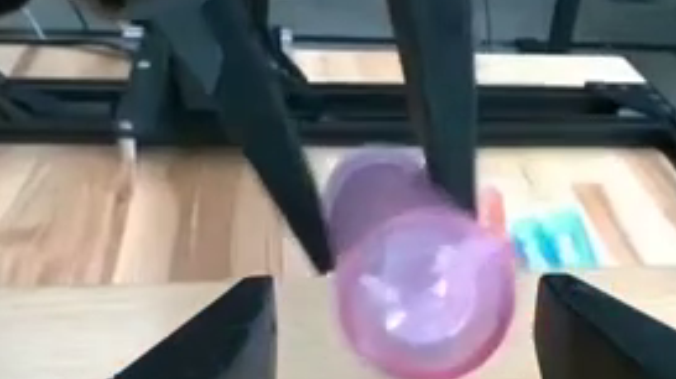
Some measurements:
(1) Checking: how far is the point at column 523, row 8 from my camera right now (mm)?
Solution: Approximately 3018 mm.
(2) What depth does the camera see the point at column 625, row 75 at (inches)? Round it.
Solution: Roughly 29 in from the viewpoint.
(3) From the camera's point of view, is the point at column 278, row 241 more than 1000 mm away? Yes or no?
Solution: no
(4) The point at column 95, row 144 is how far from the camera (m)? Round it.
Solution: The point at column 95, row 144 sits about 0.59 m away.
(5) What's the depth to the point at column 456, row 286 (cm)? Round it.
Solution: I'd estimate 13 cm.
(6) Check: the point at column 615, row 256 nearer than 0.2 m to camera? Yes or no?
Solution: no
